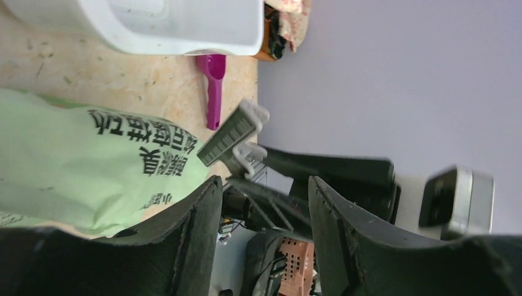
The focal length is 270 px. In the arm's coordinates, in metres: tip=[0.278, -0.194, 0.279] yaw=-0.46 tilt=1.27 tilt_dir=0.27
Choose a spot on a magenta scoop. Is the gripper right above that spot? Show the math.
Magenta scoop: at (211, 61)
Where the gripper would land: (126, 164)
Gap right in the picture ≈ 0.326 m
Gap up in the picture ≈ 0.120 m
Picture right, in the arm's axes = (cos(yaw), sin(yaw)) = (cos(-0.46), sin(-0.46)) = (0.896, -0.444)
Picture up, in the arm's axes = (-sin(yaw), cos(yaw)) = (0.444, 0.896)
Move = gap right × picture right + gap up × picture up = 0.326 × (0.896, -0.444) + 0.120 × (0.444, 0.896) = (0.345, -0.037) m
New position = tip + move = (0.278, -0.194) + (0.345, -0.037) = (0.623, -0.231) m
Length of the move = √(0.345² + (-0.037)²) = 0.347 m
Lined up (within 0.02 m)? 0.347 ≥ 0.02, so no
